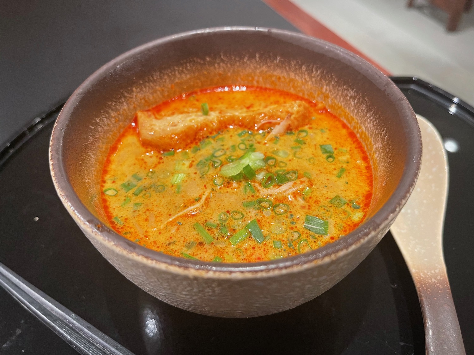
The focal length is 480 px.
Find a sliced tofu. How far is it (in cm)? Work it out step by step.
Pixel: (216, 122)
Edge pixels: (139, 132), (308, 113)
Span in the image = √((308 - 139)² + (132 - 113)²) = 170 px
True span ≈ 7.6 cm
Distance from the camera = focal length · true span / span in the image = 480 · 7.6 / 170 = 21.5 cm
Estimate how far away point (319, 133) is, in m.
0.212
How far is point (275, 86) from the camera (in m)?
0.235
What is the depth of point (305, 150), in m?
0.204
